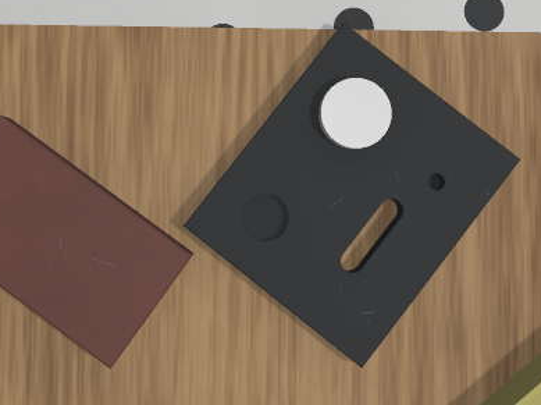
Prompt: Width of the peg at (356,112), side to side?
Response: 1 in

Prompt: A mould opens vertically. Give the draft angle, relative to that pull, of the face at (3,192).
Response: 90°

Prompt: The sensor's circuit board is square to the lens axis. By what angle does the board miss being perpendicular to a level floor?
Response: 86°

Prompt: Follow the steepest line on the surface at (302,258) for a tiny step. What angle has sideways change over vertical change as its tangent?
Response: 90°

